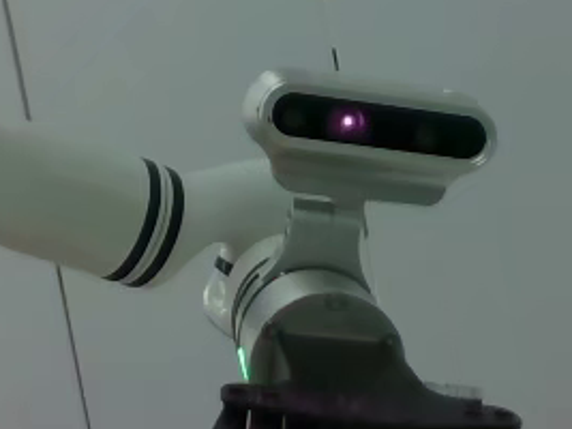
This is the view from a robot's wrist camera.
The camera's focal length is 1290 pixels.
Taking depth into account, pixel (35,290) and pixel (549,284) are 63.3 cm apart.
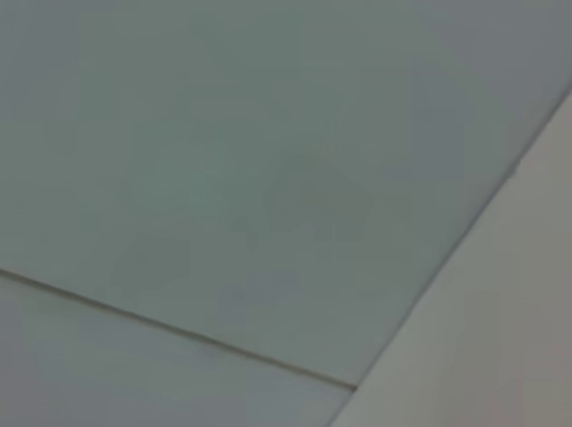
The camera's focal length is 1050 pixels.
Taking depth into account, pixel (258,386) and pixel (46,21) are 20.2 cm apart.
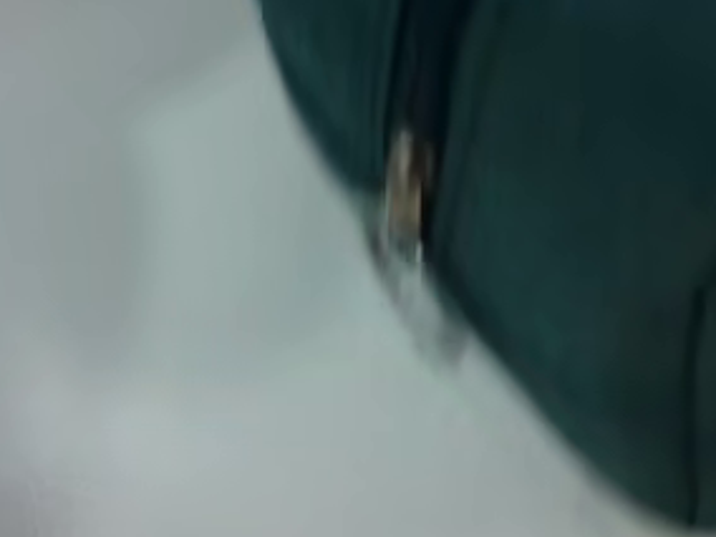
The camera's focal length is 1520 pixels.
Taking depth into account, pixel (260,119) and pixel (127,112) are 3.2 cm apart.
